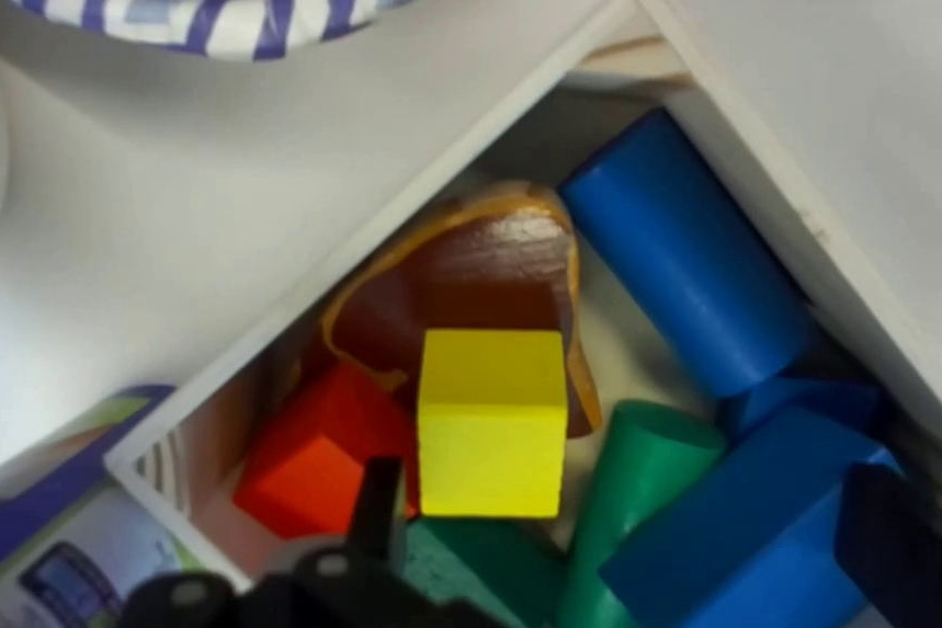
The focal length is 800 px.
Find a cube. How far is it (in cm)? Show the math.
Location: (492, 422)
Endpoints: (490, 517), (493, 330)
Apparent span = √((493 - 490)² + (517 - 330)²) = 187 px
True span ≈ 4.1 cm
Depth = focal length · true span / apparent span = 800 · 4.1 / 187 = 17.5 cm
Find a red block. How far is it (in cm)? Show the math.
Location: (326, 449)
Endpoints: (279, 534), (399, 407)
Apparent span = √((399 - 279)² + (534 - 407)²) = 175 px
True span ≈ 4.0 cm
Depth = focal length · true span / apparent span = 800 · 4.0 / 175 = 18.3 cm
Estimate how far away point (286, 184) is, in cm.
20.1
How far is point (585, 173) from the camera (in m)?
0.171
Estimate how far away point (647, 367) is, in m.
0.210
